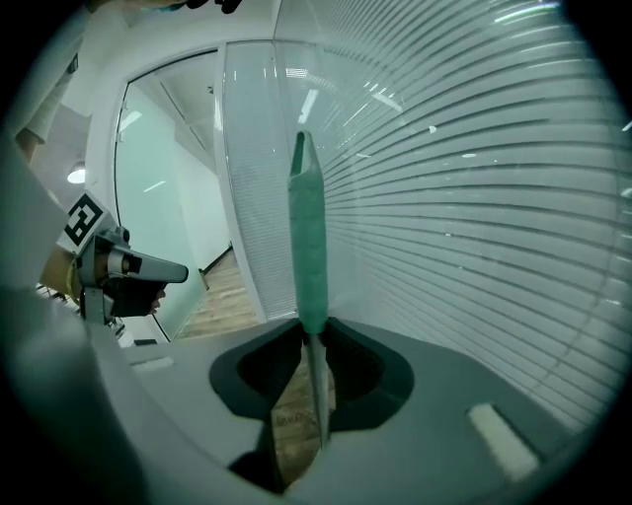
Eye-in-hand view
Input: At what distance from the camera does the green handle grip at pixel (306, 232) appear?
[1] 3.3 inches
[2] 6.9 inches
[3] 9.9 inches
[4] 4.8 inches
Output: [1] 3.3 inches
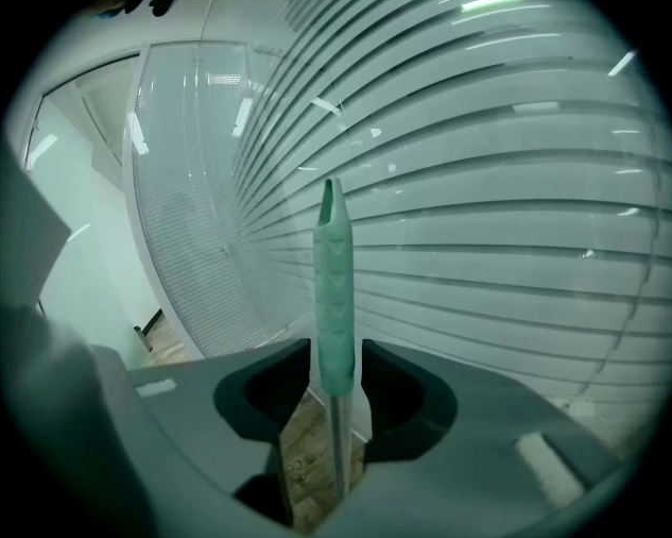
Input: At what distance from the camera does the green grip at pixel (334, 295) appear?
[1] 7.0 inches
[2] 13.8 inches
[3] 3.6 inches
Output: [3] 3.6 inches
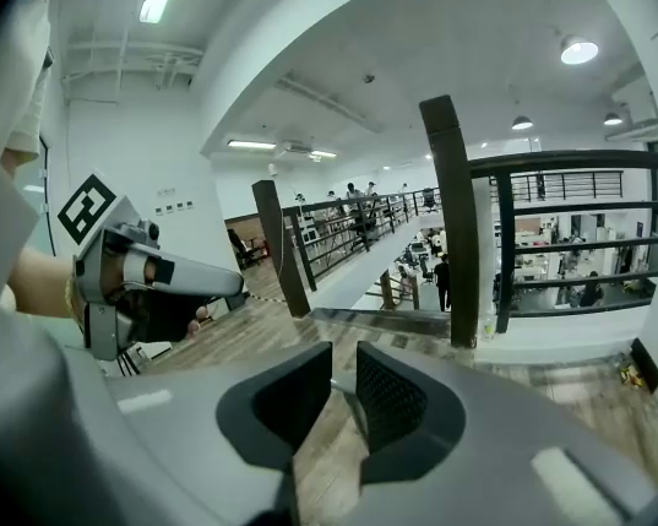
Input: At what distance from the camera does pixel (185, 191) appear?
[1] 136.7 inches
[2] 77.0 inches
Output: [2] 77.0 inches
